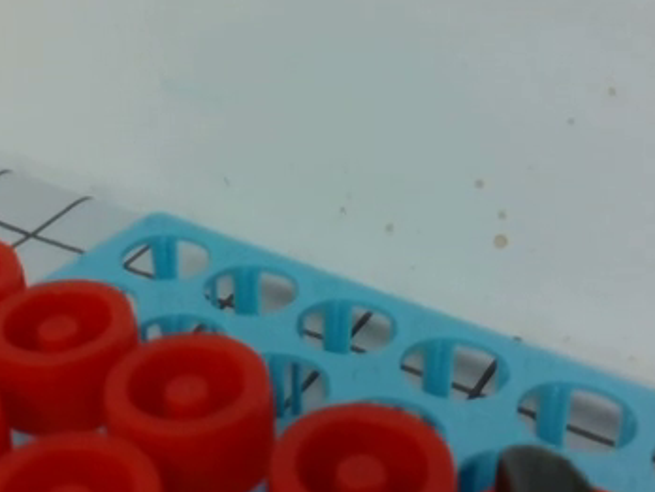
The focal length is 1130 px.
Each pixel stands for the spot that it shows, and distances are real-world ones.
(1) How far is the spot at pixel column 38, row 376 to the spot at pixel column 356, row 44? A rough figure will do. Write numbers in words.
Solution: Twenty-one centimetres.
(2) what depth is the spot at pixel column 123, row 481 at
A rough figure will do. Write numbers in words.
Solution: Seventeen centimetres.
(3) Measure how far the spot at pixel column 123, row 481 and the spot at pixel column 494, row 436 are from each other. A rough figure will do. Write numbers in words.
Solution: Twelve centimetres.
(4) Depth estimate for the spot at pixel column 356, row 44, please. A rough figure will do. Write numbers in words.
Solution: Thirty-seven centimetres.
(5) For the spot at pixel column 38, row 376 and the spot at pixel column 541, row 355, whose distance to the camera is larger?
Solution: The spot at pixel column 541, row 355.
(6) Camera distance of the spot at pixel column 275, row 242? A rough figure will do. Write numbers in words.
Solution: Forty-three centimetres.
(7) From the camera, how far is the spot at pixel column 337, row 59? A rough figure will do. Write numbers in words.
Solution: Thirty-eight centimetres.
